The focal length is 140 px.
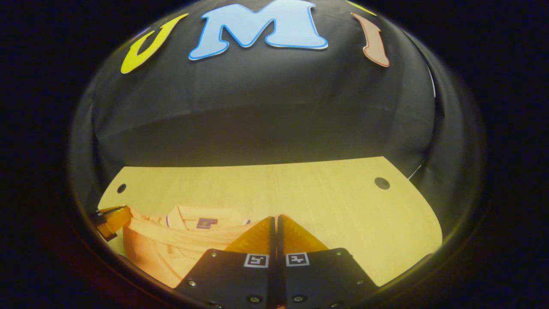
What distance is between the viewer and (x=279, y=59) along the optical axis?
9.03 inches

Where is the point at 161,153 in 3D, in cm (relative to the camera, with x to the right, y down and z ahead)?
(-34.9, -1.8, 31.3)

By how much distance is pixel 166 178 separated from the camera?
29.7 cm

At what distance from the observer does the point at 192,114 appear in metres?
0.274

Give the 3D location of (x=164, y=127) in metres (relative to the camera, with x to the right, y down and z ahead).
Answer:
(-0.306, -0.097, 0.276)

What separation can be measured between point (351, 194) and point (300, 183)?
124mm

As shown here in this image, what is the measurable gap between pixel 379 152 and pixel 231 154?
20.18 inches

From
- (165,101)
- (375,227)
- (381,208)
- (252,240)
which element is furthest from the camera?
(165,101)

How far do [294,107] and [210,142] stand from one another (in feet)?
0.750

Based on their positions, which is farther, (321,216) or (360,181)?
(360,181)

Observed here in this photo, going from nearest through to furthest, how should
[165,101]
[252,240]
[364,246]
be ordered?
[252,240]
[364,246]
[165,101]

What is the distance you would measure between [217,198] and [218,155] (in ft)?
0.451

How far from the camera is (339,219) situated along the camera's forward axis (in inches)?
8.47

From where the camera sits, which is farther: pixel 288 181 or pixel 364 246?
pixel 288 181

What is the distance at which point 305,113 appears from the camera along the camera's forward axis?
0.309 meters

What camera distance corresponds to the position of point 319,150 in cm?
37.2

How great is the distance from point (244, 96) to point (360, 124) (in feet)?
1.091

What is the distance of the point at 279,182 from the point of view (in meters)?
0.311

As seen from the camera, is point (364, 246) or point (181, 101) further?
point (181, 101)

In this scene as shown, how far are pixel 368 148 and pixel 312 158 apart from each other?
21.5cm

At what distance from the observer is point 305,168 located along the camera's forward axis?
1.181 ft

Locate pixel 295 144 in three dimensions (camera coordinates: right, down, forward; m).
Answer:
(0.053, -0.041, 0.353)

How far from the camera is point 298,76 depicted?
0.255 metres
